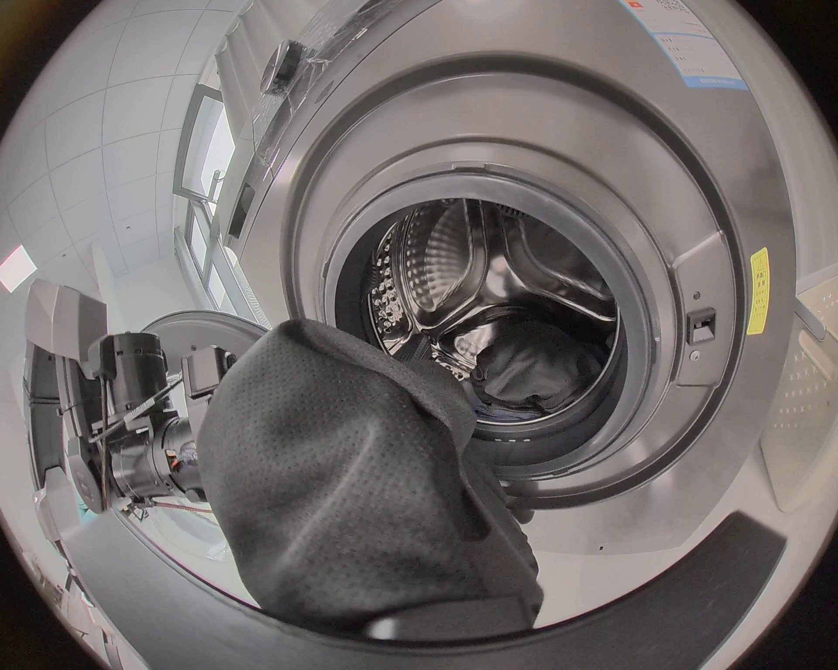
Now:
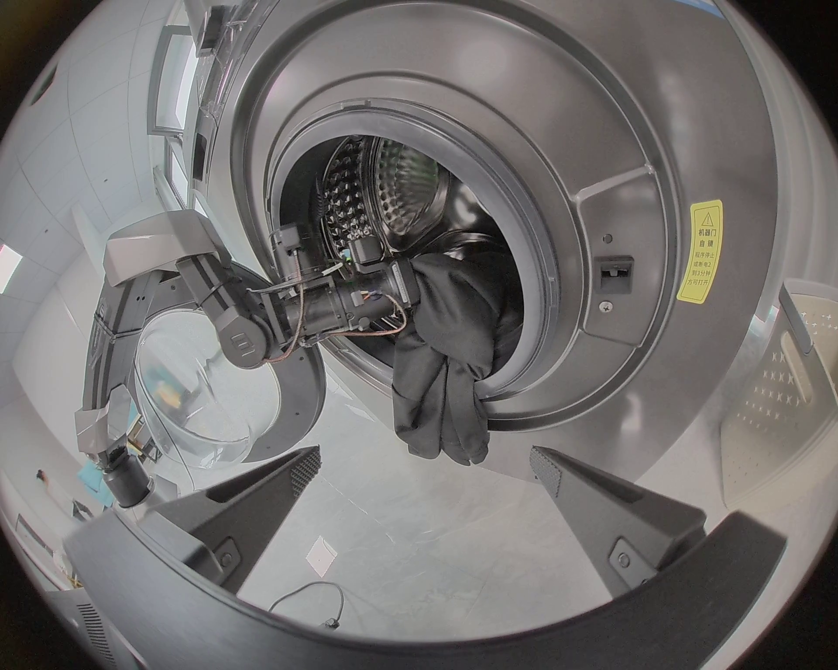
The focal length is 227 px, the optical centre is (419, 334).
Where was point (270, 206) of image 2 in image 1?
[327, 270]
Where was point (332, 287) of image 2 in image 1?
moved
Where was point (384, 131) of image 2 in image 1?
[503, 197]
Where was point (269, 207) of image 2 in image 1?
[326, 272]
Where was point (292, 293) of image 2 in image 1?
moved
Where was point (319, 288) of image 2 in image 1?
moved
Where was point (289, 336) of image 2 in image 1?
moved
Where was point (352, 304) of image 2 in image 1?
moved
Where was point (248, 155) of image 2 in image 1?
[306, 212]
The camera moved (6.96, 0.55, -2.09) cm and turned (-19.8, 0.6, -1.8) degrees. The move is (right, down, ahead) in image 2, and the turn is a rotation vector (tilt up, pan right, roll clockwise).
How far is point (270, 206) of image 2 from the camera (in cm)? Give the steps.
Match in image 1: (327, 270)
Lens distortion: too large to triangulate
Estimated depth ≈ 19.5 cm
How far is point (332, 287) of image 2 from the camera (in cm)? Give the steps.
Match in image 1: it moved, so can't triangulate
Estimated depth ≈ 21.4 cm
